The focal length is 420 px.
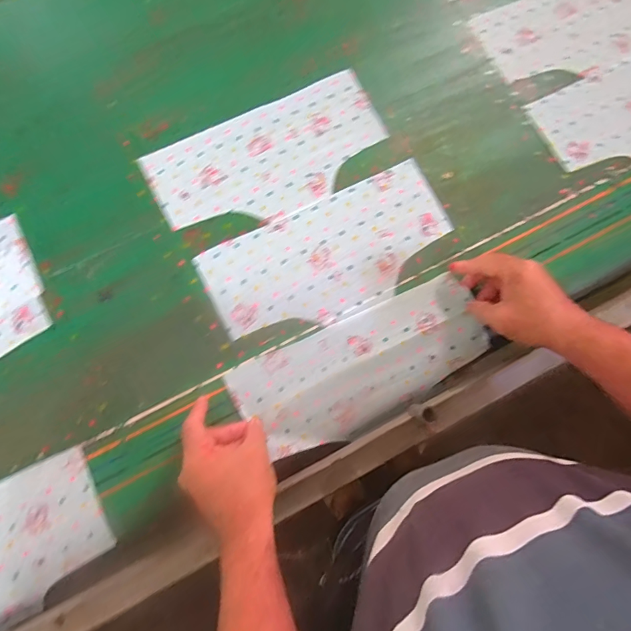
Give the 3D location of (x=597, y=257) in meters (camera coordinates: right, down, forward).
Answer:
(0.389, -0.081, 0.583)

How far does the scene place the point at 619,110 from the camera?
24.67 inches

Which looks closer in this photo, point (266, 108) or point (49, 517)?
point (49, 517)

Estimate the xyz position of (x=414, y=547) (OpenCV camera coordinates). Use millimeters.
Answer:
(78, 182, 330)

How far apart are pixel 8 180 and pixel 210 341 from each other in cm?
35.9

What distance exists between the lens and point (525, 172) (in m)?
0.597

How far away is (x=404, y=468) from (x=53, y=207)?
1.169 metres

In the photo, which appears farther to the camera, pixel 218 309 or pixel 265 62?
pixel 265 62

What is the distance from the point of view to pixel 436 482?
402 millimetres

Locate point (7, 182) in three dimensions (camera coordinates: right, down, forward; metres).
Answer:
(-0.417, -0.179, 0.571)

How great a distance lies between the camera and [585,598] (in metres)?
0.235

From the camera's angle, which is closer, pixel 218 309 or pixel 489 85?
pixel 218 309

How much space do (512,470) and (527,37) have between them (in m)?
0.656

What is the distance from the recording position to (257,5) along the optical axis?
63.4 centimetres

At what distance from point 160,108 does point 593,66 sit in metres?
0.647

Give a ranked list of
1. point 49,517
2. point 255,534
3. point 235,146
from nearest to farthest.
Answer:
point 255,534 → point 49,517 → point 235,146

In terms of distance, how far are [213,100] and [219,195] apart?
14.8 centimetres

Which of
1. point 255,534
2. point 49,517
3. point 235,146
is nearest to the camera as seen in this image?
point 255,534

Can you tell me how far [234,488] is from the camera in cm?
40.9

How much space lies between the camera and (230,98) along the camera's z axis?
1.993 ft

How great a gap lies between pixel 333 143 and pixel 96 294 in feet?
1.241

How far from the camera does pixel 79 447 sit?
1.642 feet

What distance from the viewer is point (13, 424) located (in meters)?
0.506
